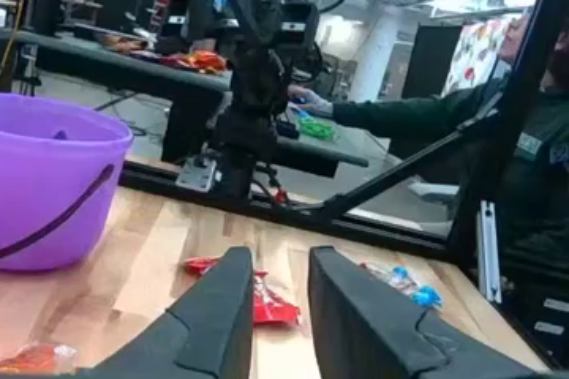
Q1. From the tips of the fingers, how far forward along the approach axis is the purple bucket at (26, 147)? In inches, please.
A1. About 11.4 in, forward only.

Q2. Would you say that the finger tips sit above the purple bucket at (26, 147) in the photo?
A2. No.

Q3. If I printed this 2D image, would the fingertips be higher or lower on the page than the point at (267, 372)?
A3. In the 2D image, the fingertips appear higher than the point at (267, 372).

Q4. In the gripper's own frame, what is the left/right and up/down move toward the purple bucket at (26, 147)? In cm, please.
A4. It's 17.6 cm to the left and 5.9 cm down.

